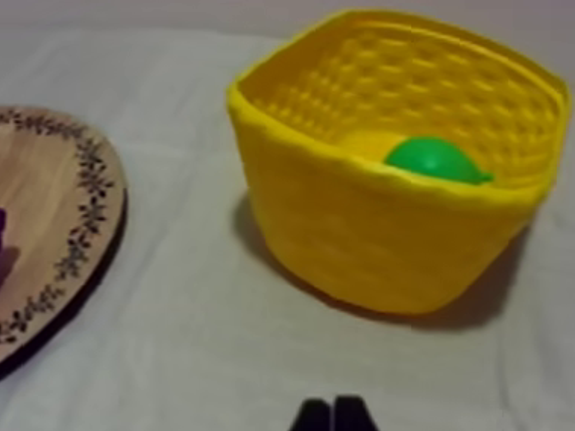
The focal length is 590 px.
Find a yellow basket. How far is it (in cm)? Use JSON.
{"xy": [375, 237], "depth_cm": 29.6}
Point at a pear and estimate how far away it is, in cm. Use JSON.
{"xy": [436, 160], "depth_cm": 38.2}
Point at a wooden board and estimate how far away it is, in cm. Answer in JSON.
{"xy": [11, 163], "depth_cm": 39.0}
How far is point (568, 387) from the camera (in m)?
0.33
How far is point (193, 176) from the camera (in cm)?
41.2
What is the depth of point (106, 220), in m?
0.35
